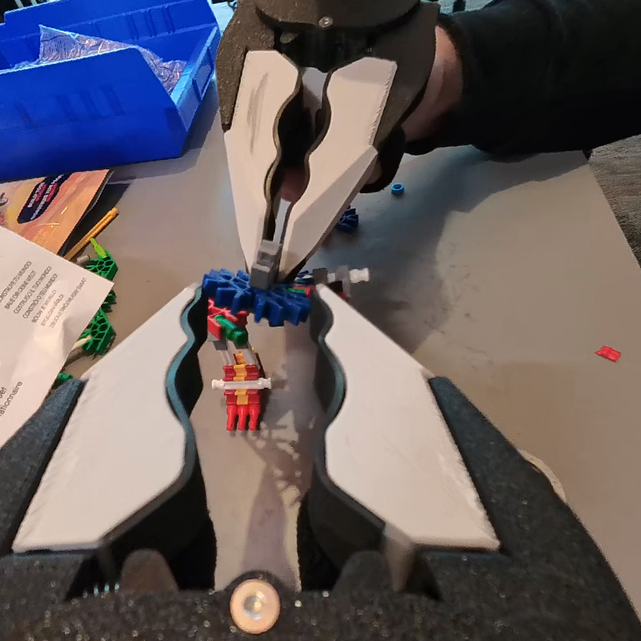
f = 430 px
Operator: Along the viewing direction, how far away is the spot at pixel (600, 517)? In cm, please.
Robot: Approx. 19.1cm.
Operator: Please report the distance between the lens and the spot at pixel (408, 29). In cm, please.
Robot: Approx. 18.7cm.
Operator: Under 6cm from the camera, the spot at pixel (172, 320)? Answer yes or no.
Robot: No.
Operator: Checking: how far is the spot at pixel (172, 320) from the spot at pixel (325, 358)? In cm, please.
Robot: Approx. 4.1cm.
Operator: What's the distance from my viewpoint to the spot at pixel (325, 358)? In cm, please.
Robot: Approx. 10.4cm.
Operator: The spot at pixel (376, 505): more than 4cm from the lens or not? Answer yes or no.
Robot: Yes.
